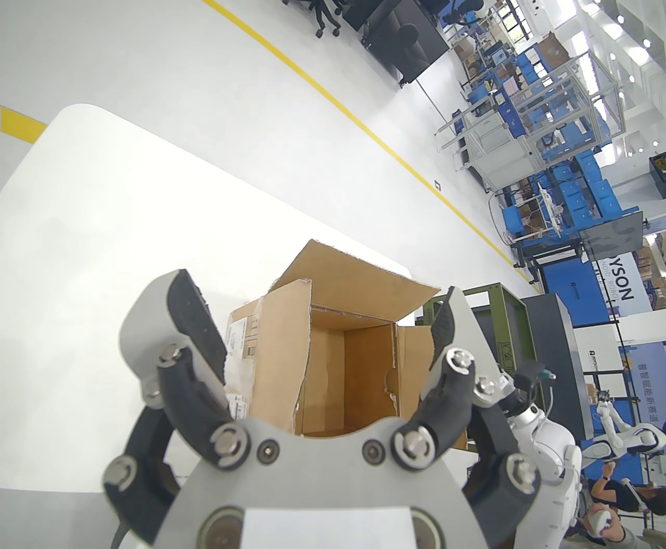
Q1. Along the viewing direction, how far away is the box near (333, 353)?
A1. 23.8 in, roughly.

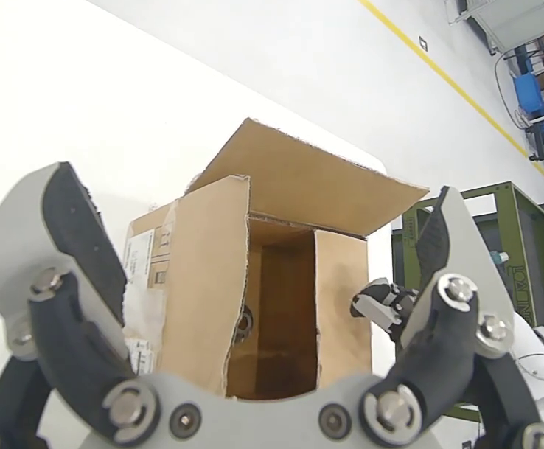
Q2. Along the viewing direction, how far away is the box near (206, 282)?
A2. 11.5 in, roughly.

